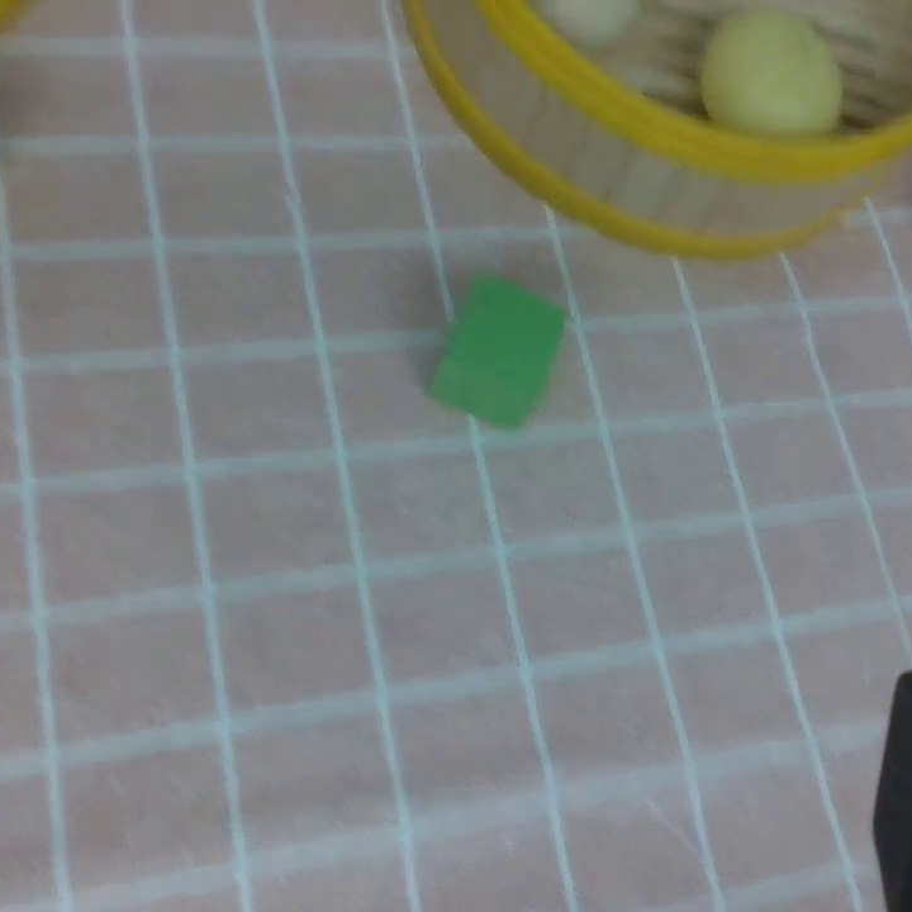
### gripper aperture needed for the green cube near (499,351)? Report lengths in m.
0.039 m

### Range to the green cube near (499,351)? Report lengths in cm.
39.2 cm

